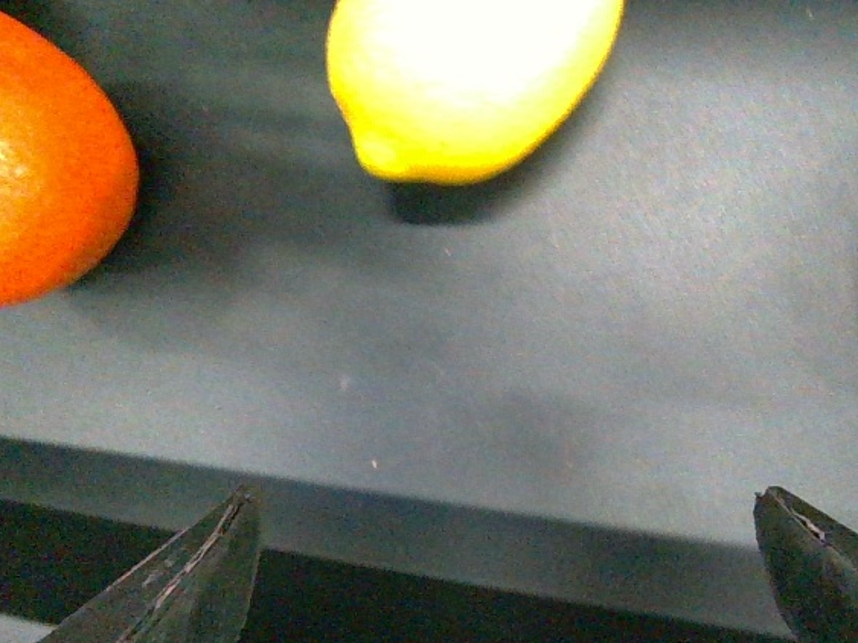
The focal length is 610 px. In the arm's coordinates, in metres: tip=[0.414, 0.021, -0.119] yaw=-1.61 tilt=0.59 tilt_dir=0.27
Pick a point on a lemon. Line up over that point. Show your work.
Lemon: pixel (471, 76)
Going straight down, the gripper lands at: (537, 451)
Gap right in the picture: about -0.013 m
Gap up in the picture: about 0.094 m
Picture right, in the arm's axes = (cos(yaw), sin(yaw)) = (cos(-1.61), sin(-1.61)) = (-0.039, -0.999)
Picture up, in the arm's axes = (-sin(yaw), cos(yaw)) = (0.999, -0.039)
Move = gap right * picture right + gap up * picture up = -0.013 * (-0.039, -0.999) + 0.094 * (0.999, -0.039) = (0.094, 0.009) m
Goal = tip + move = (0.414, 0.021) + (0.094, 0.009) = (0.508, 0.030) m
Distance to move = sqrt(0.094^2 + 0.009^2) = 0.094 m
Lined up before moving (within 0.02 m)? 0.094 >= 0.02, so no
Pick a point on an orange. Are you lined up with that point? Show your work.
Orange: pixel (34, 153)
Going straight down, the gripper lands at: (537, 451)
Gap right in the picture: about -0.128 m
Gap up in the picture: about 0.080 m
Picture right, in the arm's axes = (cos(yaw), sin(yaw)) = (cos(-1.61), sin(-1.61)) = (-0.039, -0.999)
Picture up, in the arm's axes = (-sin(yaw), cos(yaw)) = (0.999, -0.039)
Move = gap right * picture right + gap up * picture up = -0.128 * (-0.039, -0.999) + 0.080 * (0.999, -0.039) = (0.085, 0.125) m
Goal = tip + move = (0.414, 0.021) + (0.085, 0.125) = (0.499, 0.146) m
Distance to move = sqrt(0.085^2 + 0.125^2) = 0.151 m
Lined up (within 0.02 m)? 0.151 >= 0.02, so no
